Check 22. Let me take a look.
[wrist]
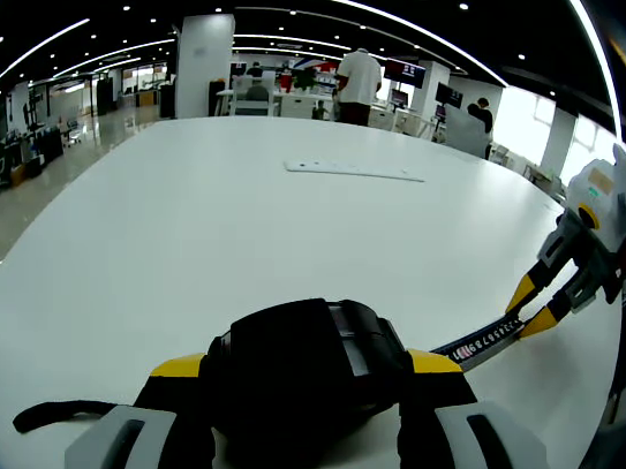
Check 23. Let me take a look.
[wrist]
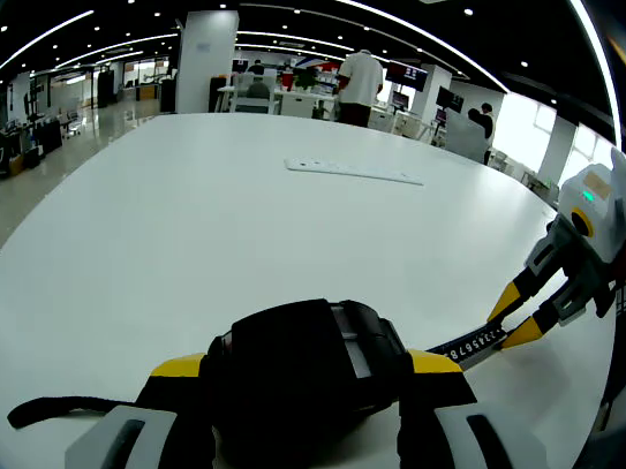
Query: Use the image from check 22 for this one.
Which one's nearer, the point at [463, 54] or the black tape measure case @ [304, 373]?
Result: The black tape measure case @ [304, 373].
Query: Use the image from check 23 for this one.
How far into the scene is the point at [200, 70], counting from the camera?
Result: Roughly 12.1 feet.
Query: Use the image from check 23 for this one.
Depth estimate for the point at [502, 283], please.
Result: Roughly 0.8 feet.
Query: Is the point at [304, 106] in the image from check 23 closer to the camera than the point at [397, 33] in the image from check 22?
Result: Yes.
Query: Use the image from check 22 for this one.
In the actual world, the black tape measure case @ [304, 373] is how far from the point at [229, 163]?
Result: Roughly 1.2 feet.
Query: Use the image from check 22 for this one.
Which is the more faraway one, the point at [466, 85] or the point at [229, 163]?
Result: The point at [466, 85].
